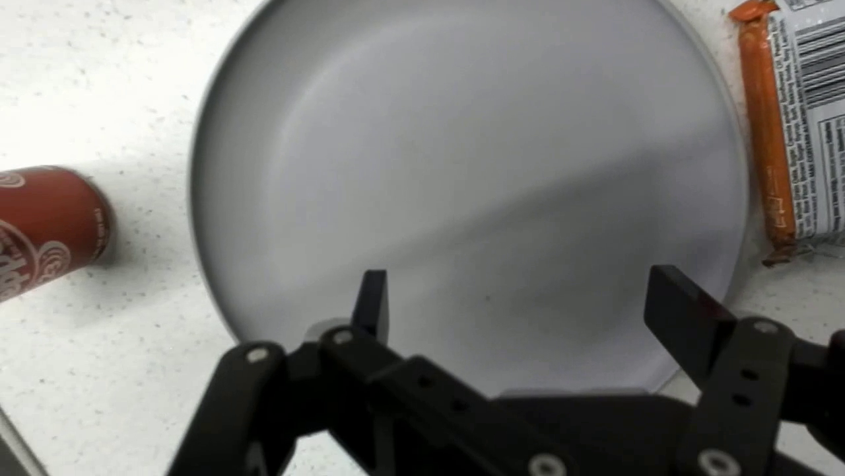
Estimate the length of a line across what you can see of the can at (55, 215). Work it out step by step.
Real size ≈ 5.7 cm
Opposite edges: (55, 166), (55, 277)
Apparent size = 277 - 166 = 111 px
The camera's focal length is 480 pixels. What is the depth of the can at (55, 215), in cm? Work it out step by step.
Distance from the camera = focal length * real size / apparent size = 480 * 5.7 / 111 = 24.6 cm
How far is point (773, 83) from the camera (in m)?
0.20
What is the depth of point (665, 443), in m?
0.08
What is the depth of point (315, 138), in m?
0.24
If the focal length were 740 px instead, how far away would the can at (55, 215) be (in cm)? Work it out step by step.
Distance from the camera = focal length * real size / apparent size = 740 * 5.7 / 111 = 38.0 cm
